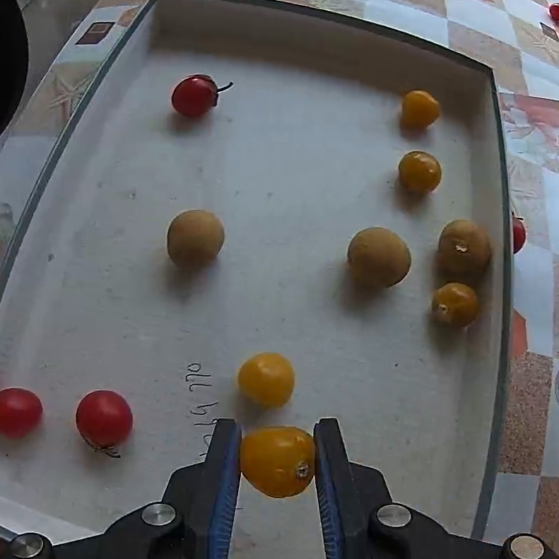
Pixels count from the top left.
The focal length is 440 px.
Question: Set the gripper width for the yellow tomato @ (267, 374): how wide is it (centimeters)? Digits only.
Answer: 2.2

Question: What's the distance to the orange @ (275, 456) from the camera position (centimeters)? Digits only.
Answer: 11.2

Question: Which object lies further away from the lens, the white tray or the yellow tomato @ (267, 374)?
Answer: white tray

